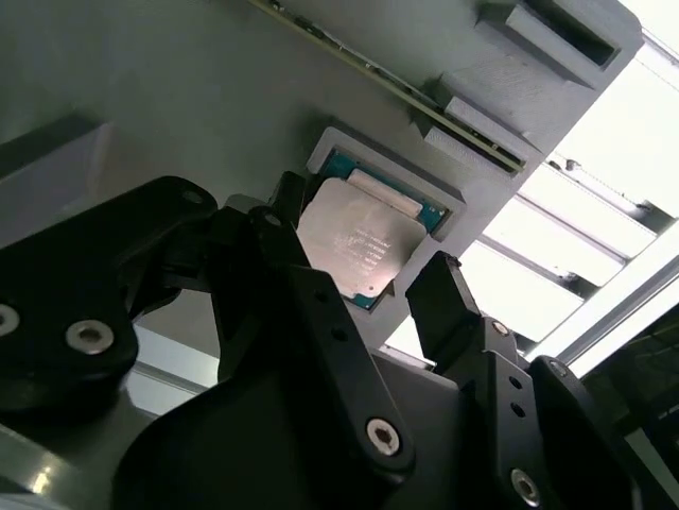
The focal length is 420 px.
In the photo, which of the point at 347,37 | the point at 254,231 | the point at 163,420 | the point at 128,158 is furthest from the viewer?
the point at 128,158

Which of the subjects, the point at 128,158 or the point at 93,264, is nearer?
the point at 93,264

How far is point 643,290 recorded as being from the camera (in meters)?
0.189

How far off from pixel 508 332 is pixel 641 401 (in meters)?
1.383

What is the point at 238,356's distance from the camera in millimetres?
93

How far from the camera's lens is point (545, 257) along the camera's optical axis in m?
0.182

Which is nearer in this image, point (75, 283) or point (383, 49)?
point (75, 283)

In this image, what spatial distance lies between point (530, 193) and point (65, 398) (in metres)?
0.164

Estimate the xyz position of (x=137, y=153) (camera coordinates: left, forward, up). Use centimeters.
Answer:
(7.5, 15.6, 3.7)

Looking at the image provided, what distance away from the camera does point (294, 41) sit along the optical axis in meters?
0.134

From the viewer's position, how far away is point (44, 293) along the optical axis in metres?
0.062

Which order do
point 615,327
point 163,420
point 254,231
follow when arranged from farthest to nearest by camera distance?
point 615,327 → point 254,231 → point 163,420

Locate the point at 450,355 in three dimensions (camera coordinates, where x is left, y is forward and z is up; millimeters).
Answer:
(-32, 119, -29)

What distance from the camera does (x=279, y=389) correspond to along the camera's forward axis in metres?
0.072

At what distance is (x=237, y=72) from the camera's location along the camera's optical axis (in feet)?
0.459

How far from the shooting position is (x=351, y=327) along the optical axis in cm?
8.2

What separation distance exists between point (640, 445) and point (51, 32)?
1.876 m

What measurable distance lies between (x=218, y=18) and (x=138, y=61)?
0.031 m

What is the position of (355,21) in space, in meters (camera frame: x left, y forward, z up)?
(-0.006, 0.130, 0.072)

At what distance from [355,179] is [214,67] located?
2.36 inches

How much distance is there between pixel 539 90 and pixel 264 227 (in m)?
0.103

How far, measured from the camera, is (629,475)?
8.1 cm

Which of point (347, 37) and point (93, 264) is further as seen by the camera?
point (347, 37)
